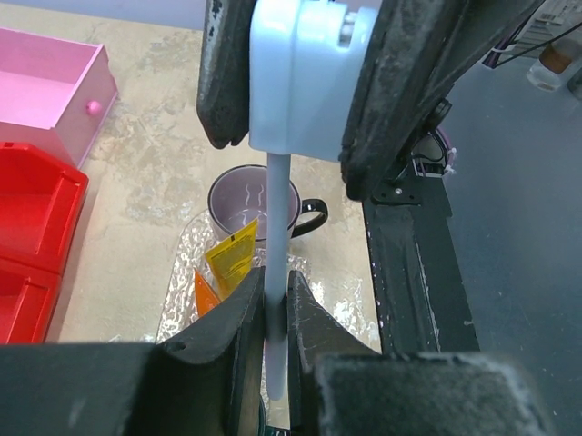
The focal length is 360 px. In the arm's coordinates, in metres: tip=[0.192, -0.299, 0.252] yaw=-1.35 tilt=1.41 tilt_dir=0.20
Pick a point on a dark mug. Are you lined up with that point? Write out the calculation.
Dark mug: pixel (237, 194)
Where the gripper would land, going straight down: (277, 279)
Gap right in the image ~ -0.033 m
Gap up in the image ~ 0.171 m
Image right, in the arm's axes = (cos(yaw), sin(yaw)) = (cos(-1.35), sin(-1.35)) = (0.219, -0.976)
Image up, in the arm's axes = (-sin(yaw), cos(yaw)) = (0.976, 0.219)
Move = gap right * image right + gap up * image up = -0.033 * (0.219, -0.976) + 0.171 * (0.976, 0.219) = (0.160, 0.070) m
Target = tip + move = (0.192, -0.299) + (0.160, 0.070) = (0.352, -0.229) m
Distance to move = sqrt(0.160**2 + 0.070**2) = 0.175 m
Lined up (within 0.02 m)? 0.175 >= 0.02, so no
